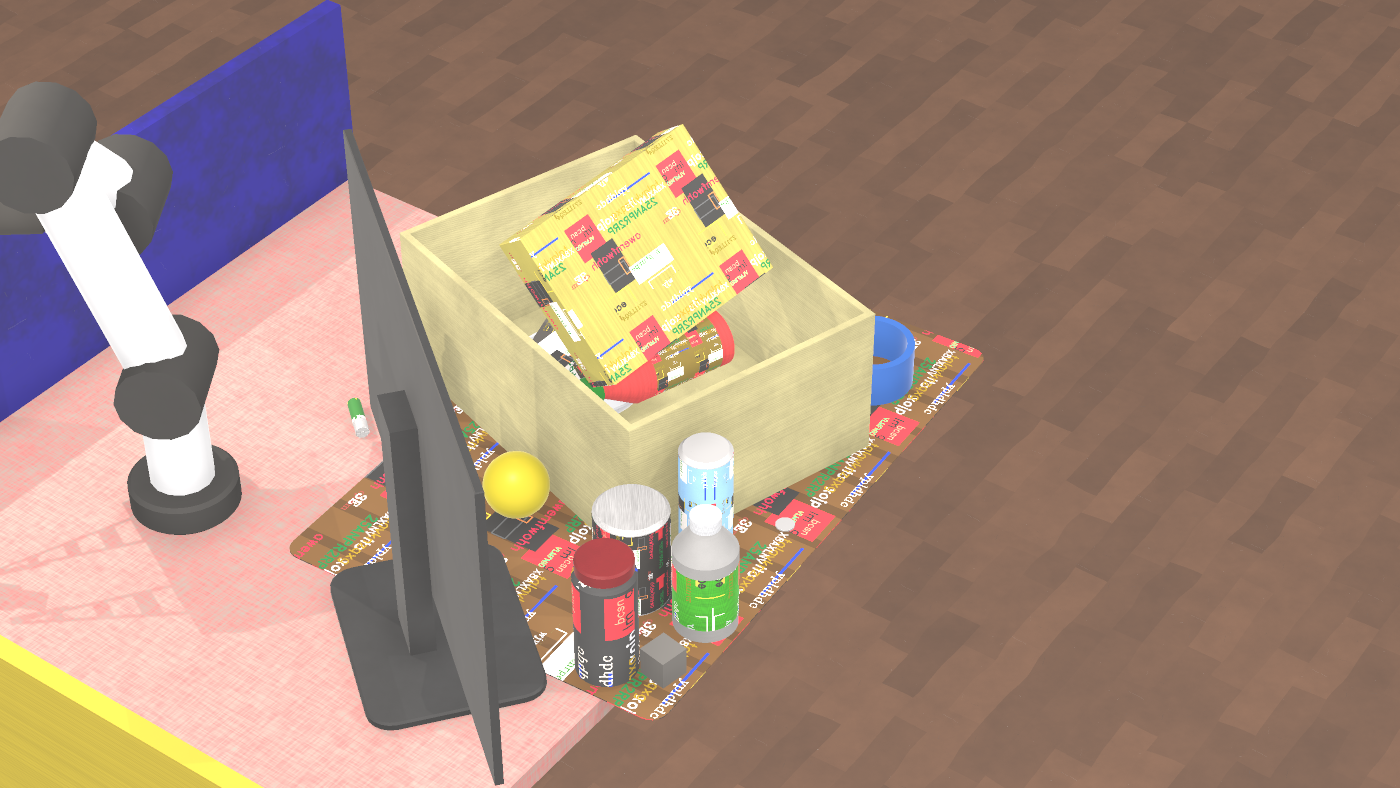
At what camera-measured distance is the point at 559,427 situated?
264.3 centimetres

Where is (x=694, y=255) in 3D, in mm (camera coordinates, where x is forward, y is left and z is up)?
(2686, 5, 138)

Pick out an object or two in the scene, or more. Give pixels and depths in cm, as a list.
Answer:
- box [636, 256]: 266.1 cm
- battery [358, 417]: 278.7 cm

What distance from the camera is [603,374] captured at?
104.46 inches

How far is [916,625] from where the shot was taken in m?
3.452

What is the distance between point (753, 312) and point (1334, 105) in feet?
6.154

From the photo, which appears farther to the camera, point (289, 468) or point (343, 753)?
point (289, 468)

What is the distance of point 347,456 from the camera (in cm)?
276.1

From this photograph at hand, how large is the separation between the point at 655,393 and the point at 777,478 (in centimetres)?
15.5

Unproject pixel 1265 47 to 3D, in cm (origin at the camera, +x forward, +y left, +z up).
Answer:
(453.5, -94.9, 58.1)

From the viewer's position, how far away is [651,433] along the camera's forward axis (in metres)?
2.546

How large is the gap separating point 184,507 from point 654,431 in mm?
479

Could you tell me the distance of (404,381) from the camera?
239.8cm

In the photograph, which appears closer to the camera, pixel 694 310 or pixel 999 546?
pixel 694 310

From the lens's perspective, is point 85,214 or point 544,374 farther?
point 544,374

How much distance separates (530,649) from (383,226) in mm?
431

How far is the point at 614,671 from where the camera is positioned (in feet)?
8.145

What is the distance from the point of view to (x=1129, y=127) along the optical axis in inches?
171.12
